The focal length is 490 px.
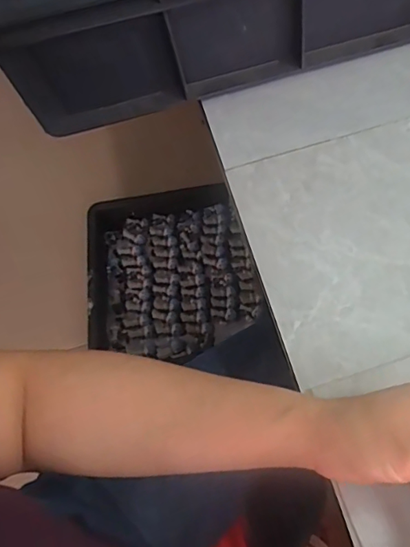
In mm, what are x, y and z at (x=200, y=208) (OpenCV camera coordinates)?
(4, -159, 1207)

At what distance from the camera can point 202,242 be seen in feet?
3.804

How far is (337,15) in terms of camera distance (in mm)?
392

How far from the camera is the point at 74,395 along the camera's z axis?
30.3cm

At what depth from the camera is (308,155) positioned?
394 millimetres

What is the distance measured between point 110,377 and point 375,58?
35.0 centimetres

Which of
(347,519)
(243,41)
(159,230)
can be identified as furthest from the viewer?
(159,230)

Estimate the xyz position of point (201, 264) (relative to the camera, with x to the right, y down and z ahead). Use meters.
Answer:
(0.007, -0.022, 1.149)

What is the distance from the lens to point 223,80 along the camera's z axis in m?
0.421

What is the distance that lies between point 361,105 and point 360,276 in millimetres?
158

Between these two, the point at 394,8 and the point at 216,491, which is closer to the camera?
the point at 394,8

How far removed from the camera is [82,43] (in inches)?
13.77

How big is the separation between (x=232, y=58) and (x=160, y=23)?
0.277 ft

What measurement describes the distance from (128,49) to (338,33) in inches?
7.16

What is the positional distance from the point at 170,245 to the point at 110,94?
769 millimetres

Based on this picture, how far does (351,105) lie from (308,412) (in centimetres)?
26.9

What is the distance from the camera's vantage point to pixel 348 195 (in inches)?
14.68

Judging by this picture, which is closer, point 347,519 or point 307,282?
point 347,519

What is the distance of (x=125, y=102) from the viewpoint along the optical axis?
0.426 meters

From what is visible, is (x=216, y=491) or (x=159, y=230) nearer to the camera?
(x=216, y=491)

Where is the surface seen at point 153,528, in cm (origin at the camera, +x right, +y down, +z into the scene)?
(-4.3, 24.6, 49.5)

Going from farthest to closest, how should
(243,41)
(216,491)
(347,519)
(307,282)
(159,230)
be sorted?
(159,230)
(216,491)
(243,41)
(307,282)
(347,519)

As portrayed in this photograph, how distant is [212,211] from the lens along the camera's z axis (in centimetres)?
119.1
